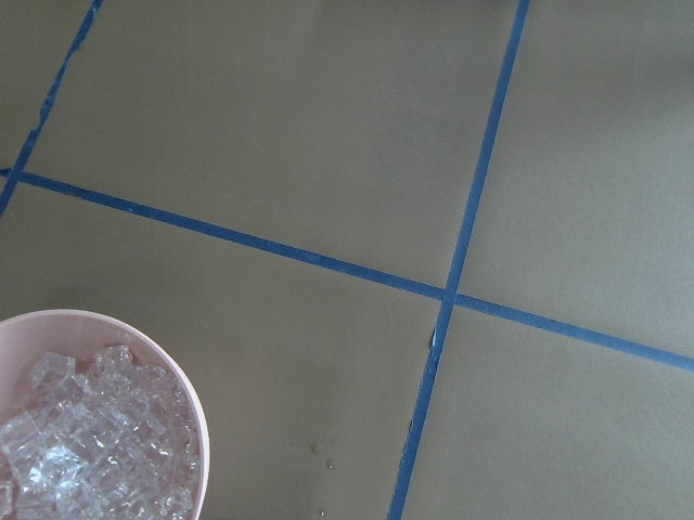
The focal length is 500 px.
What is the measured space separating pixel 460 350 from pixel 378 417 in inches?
3.44

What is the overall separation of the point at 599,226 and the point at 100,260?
0.438m

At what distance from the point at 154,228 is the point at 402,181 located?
8.82 inches

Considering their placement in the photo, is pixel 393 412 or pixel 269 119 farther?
pixel 269 119

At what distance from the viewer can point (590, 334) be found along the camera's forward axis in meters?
0.423

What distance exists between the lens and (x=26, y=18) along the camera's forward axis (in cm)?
48.8

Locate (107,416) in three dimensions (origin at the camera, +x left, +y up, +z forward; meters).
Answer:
(0.174, -0.115, 0.362)

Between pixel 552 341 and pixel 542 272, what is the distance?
0.195 ft

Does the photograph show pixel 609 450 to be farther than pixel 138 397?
Yes

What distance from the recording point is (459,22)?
0.488 meters

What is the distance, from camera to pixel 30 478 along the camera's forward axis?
0.334m

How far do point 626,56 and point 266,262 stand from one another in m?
0.395

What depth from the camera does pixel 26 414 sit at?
366mm

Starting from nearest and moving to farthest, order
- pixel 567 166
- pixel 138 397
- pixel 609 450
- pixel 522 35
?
pixel 138 397 < pixel 609 450 < pixel 567 166 < pixel 522 35

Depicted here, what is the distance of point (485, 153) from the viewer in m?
0.458

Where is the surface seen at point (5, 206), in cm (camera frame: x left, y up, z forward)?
(30.5, 4.6, 44.5)

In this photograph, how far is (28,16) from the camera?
19.24 inches

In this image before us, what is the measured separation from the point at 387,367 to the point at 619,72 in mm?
357

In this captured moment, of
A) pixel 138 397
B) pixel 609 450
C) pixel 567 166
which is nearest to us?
pixel 138 397

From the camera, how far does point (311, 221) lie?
443mm

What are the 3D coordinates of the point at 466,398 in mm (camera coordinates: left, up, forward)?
(-97, -115, 411)

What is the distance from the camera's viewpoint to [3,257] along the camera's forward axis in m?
0.435

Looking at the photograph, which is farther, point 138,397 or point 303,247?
point 303,247
